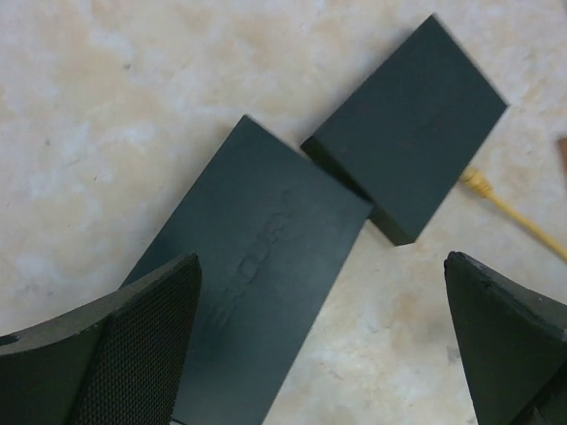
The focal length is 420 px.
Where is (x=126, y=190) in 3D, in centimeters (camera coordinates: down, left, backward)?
(-1.3, 8.8, -24.6)

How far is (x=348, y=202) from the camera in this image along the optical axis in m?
0.264

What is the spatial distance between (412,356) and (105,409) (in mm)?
243

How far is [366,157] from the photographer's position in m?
0.274

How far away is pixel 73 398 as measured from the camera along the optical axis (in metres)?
0.077

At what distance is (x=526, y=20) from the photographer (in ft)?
1.306

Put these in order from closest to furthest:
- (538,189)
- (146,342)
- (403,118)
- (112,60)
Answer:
(146,342) → (112,60) → (403,118) → (538,189)

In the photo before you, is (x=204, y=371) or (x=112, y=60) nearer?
(x=204, y=371)

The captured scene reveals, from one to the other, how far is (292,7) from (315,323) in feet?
0.742

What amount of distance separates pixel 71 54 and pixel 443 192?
0.823 ft

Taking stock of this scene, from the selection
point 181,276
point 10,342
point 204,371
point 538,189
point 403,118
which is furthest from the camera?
point 538,189

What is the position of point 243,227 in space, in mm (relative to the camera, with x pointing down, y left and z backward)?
(8, 22, -239)

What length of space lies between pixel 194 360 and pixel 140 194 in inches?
3.86

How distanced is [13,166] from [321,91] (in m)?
0.193

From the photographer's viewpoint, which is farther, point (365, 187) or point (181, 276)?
point (365, 187)

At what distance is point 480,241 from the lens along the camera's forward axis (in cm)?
32.5

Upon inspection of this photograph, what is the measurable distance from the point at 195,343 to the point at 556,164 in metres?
0.360

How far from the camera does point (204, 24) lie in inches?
11.05

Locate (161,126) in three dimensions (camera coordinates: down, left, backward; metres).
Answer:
(-0.052, 0.073, -0.259)

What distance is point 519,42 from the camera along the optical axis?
0.387m

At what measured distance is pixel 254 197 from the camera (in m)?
0.244

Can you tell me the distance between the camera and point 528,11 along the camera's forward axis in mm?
401

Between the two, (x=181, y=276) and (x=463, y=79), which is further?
(x=463, y=79)
